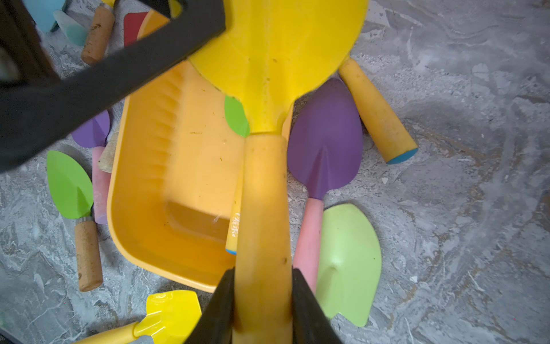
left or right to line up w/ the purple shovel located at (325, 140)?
right
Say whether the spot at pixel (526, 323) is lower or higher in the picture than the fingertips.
lower
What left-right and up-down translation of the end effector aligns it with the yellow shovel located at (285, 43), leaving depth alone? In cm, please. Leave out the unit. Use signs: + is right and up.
0.9, 9.6
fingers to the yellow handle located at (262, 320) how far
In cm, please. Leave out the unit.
2.8
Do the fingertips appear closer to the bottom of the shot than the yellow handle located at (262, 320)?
no
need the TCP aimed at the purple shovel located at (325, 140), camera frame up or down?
up
